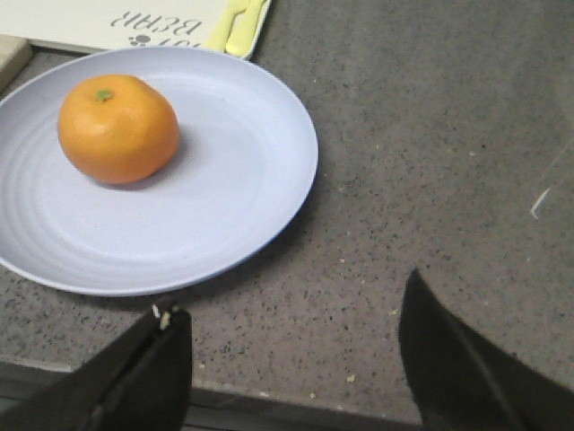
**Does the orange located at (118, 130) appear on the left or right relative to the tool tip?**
Left.

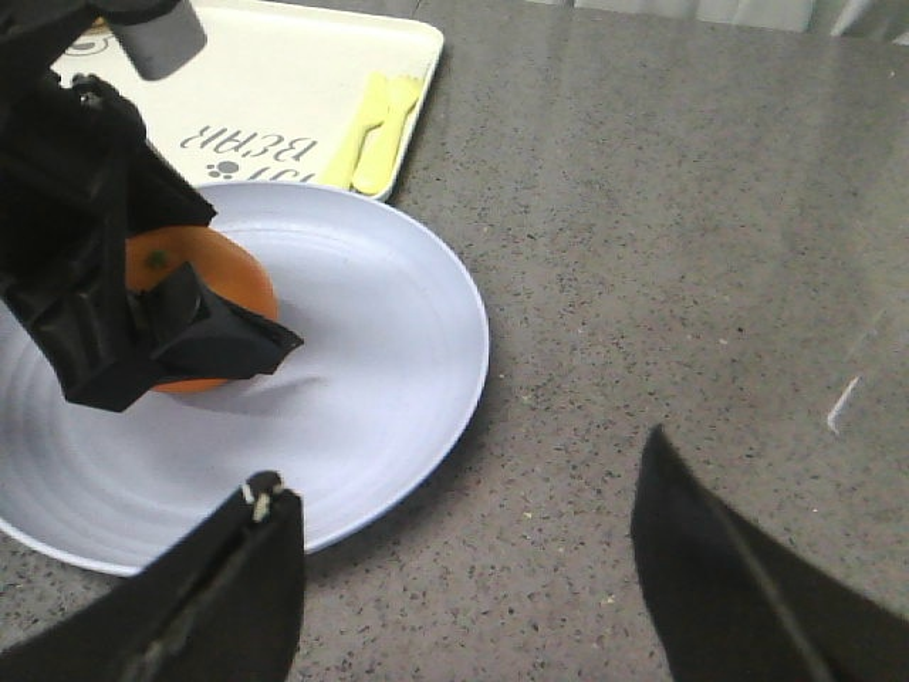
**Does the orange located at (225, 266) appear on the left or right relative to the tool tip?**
Left.

